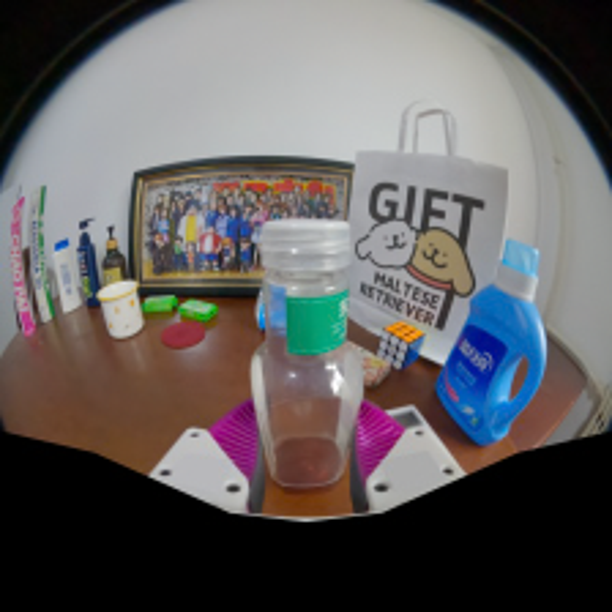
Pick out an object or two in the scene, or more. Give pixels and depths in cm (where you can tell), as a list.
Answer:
- tabletop (83, 383)
- capped clear bottle (307, 370)
- blue detergent bottle (495, 348): 19.5 cm

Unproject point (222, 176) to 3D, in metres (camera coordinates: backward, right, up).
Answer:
(-0.496, -0.207, 0.313)

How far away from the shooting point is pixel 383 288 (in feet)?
1.371

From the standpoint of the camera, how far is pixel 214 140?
19.20 inches

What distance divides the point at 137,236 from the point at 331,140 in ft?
1.891

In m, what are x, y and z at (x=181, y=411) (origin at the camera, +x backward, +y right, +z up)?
(-0.245, -0.156, -0.132)

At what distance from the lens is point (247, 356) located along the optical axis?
0.364 meters

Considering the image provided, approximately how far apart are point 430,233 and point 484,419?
0.919 ft

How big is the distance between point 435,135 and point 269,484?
38.98 inches

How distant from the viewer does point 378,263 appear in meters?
0.416

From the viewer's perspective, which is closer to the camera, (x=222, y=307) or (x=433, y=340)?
(x=433, y=340)

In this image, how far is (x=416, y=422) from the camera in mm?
242

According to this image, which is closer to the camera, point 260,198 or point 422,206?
point 422,206

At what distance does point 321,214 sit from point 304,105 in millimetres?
339

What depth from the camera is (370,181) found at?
0.389 meters

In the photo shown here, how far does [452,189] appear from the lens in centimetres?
27.5

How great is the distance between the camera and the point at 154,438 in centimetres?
19.6

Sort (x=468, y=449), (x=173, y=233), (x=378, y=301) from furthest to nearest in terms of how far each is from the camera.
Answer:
(x=173, y=233) > (x=378, y=301) > (x=468, y=449)
